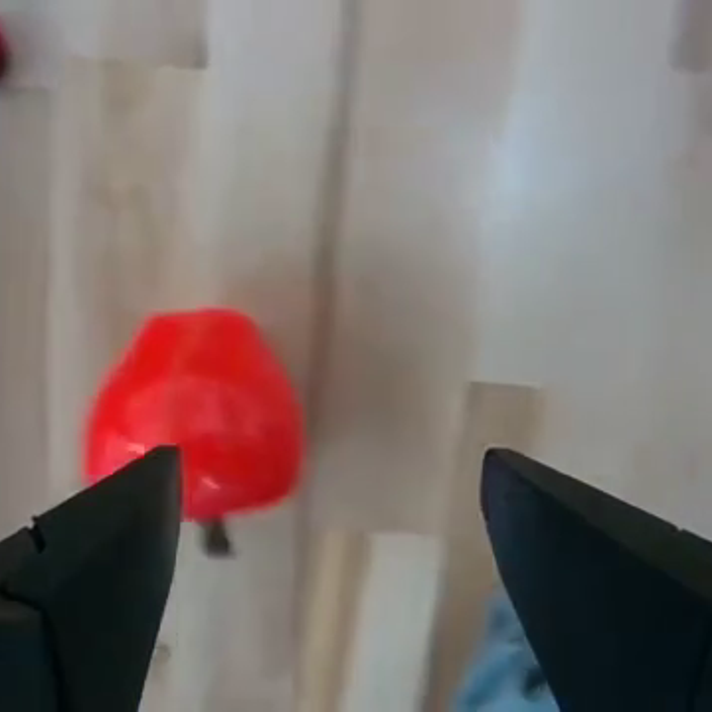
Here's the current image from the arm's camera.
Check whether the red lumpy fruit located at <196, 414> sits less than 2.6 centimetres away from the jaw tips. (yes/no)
no
